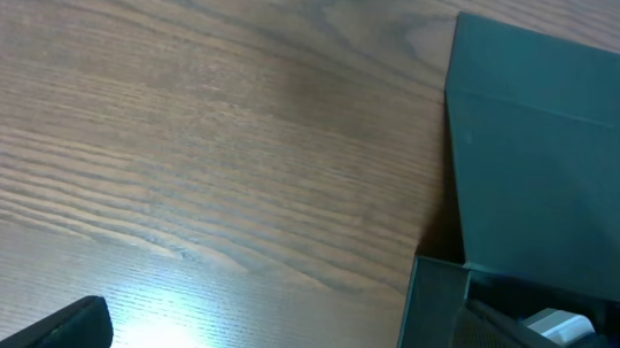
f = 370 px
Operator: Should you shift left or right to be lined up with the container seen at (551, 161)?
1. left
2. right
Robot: 2. right
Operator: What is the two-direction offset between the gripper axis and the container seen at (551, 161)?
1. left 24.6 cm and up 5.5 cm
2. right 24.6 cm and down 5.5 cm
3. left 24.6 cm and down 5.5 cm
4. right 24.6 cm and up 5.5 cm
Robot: 2. right 24.6 cm and down 5.5 cm
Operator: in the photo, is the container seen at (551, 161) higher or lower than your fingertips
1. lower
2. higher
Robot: 2. higher
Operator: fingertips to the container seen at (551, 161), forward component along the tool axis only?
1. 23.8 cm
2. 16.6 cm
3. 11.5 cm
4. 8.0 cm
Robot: 1. 23.8 cm
